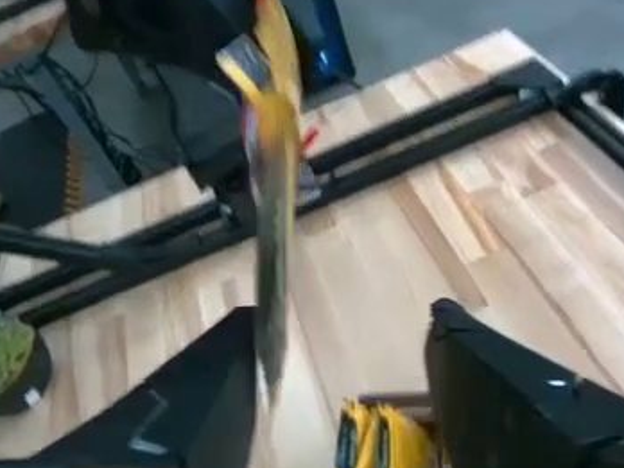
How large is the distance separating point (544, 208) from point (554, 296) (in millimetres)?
105

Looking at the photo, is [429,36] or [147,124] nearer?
[147,124]

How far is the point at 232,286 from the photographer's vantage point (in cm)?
63.1

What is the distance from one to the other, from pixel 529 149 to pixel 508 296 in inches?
7.70

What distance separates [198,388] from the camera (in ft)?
0.24

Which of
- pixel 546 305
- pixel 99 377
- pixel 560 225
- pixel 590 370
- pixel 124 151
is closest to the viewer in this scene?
pixel 590 370

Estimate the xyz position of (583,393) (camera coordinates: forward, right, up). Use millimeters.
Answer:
(73, 34, -20)

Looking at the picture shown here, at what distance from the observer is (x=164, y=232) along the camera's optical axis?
696 mm

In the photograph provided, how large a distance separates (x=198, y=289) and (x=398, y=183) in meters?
0.25

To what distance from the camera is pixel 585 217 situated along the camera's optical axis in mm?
557

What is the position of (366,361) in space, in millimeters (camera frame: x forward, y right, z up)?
(523, 48, -114)

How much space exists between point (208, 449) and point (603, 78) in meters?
0.68

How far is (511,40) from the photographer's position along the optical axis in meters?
0.78

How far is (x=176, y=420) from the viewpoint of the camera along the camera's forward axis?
0.210 feet

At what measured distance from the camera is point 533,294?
1.701ft

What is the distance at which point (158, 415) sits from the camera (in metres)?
0.07

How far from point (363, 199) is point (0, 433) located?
17.91 inches

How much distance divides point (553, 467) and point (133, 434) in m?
0.05

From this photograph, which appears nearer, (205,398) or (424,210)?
(205,398)

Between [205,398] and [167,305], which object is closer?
[205,398]

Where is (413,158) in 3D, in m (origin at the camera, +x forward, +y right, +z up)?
(0.668, 0.115, 0.086)

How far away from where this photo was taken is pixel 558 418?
66 mm

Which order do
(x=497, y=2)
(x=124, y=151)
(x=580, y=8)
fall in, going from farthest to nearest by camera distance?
1. (x=497, y=2)
2. (x=580, y=8)
3. (x=124, y=151)
